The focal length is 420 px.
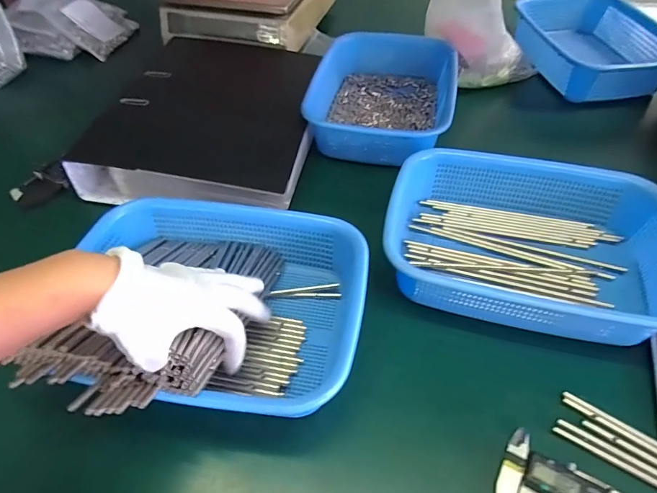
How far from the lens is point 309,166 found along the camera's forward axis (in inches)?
24.21

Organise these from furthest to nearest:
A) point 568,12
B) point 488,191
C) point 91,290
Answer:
point 568,12
point 488,191
point 91,290

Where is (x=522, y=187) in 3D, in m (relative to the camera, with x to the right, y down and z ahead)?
(0.237, -0.073, 0.517)

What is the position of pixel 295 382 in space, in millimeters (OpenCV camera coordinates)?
(-30, 126, 390)

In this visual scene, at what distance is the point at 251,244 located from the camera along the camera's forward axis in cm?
47.2

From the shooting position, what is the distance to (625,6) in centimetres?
73.2

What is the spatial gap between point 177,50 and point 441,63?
433 millimetres

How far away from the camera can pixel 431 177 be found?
52.3cm

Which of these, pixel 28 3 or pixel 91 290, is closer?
pixel 91 290

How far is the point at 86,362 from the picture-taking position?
32.4 cm

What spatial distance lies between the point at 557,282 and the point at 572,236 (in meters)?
0.075

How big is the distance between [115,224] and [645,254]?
560 millimetres

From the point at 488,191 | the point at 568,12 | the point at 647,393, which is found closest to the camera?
the point at 647,393

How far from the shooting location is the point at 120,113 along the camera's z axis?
56.0cm

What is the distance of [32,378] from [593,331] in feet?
1.553

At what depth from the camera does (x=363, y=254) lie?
406 mm

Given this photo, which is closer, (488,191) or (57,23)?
(488,191)

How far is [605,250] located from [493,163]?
0.513ft

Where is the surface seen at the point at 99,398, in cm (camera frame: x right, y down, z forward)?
(-16.6, 11.0, 30.5)

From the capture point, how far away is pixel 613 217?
1.611ft

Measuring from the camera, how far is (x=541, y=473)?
0.332 meters

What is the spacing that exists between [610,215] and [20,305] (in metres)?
0.568
